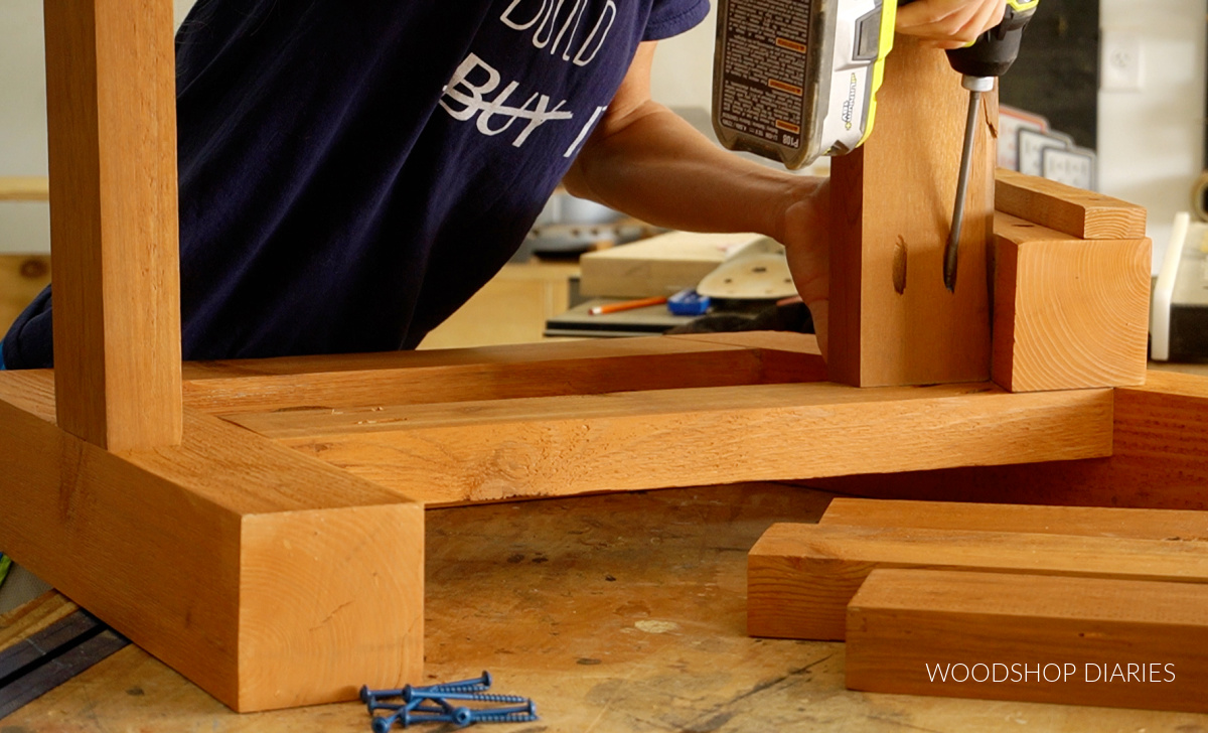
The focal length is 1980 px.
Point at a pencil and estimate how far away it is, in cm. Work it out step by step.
Pixel: (626, 306)
Edges: (587, 312), (665, 298)
Span in pixels = √((665 − 587)² + (312 − 298)²) = 79 px
Real span ≈ 8.5 cm
Depth = focal length × real span / span in pixels = 1980 × 8.5 / 79 = 213.0 cm
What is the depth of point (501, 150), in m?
1.362
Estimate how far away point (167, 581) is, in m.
0.908
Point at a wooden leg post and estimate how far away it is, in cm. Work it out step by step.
Pixel: (912, 234)
Edges: (900, 383), (924, 49)
Span in pixels = √((924 − 900)² + (383 − 49)²) = 335 px
Real span ≈ 19.7 cm
Depth = focal length × real span / span in pixels = 1980 × 19.7 / 335 = 116.4 cm
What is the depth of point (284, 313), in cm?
133.8
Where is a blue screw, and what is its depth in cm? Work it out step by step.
Pixel: (458, 696)
Edges: (403, 694), (527, 700)
Span in pixels = √((527 − 403)² + (700 − 694)²) = 124 px
Real span ≈ 5.6 cm
Depth = focal length × real span / span in pixels = 1980 × 5.6 / 124 = 89.4 cm
